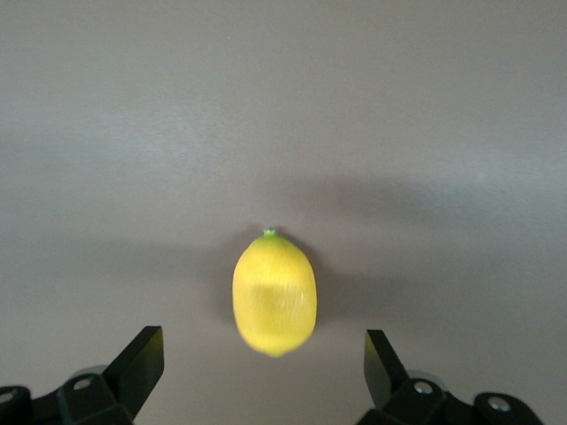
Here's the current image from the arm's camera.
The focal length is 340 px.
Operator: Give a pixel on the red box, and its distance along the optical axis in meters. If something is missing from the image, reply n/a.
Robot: n/a
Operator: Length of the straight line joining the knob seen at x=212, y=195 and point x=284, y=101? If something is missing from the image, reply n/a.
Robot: n/a
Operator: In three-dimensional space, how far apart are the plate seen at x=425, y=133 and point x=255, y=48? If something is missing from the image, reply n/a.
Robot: n/a
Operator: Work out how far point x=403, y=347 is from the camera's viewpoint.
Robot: around 0.296 metres
